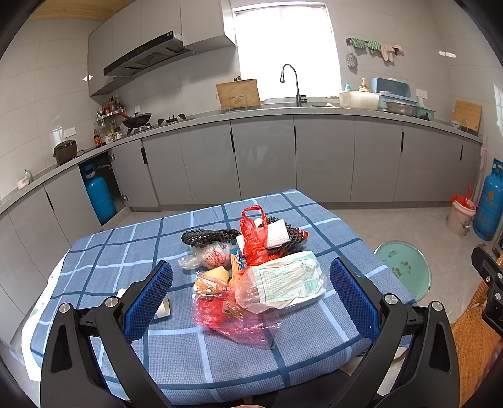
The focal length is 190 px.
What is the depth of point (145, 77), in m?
1.610
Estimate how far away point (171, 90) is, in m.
1.663
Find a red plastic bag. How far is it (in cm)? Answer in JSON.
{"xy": [255, 235], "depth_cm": 37.2}
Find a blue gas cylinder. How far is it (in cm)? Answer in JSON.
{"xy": [98, 193], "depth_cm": 145.4}
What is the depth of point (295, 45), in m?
1.296
